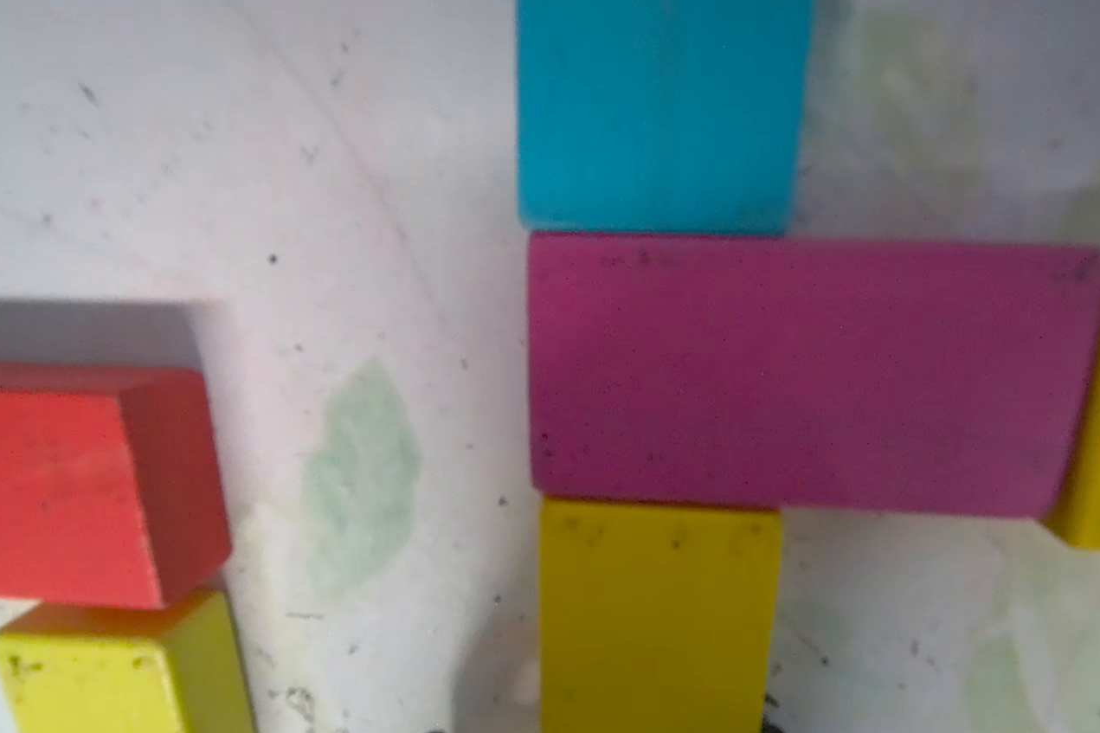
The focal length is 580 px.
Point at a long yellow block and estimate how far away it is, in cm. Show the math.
Location: (659, 674)
Endpoints: (541, 709), (760, 715)
Apparent size = √((760 − 541)² + (715 − 709)²) = 219 px
Physical size ≈ 2.9 cm
Distance = focal length × physical size ÷ apparent size = 580 × 2.9 ÷ 219 = 7.7 cm
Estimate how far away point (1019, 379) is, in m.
0.062
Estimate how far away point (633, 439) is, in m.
0.068
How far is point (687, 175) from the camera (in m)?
0.061
